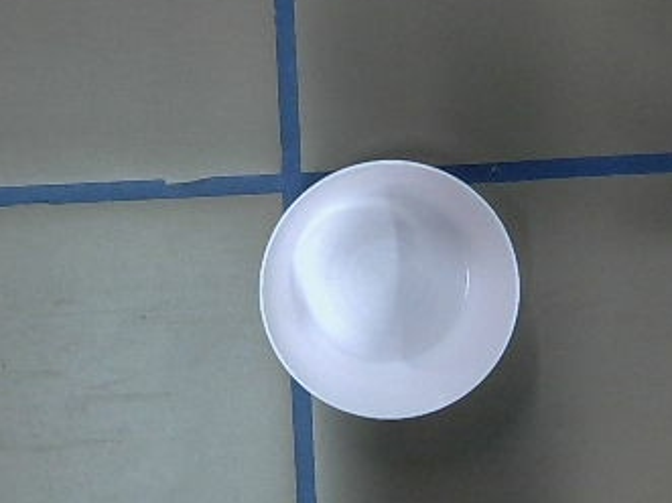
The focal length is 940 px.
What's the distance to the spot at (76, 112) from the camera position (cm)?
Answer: That's 46.7 cm.
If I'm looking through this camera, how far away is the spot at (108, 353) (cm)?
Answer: Maybe 48.0 cm.
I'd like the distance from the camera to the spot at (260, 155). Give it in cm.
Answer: 47.0 cm from the camera.
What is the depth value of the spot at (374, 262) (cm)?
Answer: Close to 47.2 cm.
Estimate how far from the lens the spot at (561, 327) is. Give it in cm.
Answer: It's about 47.9 cm away.
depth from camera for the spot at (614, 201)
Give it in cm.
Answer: It's 47.3 cm away.
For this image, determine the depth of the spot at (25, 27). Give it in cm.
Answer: Roughly 46.3 cm.
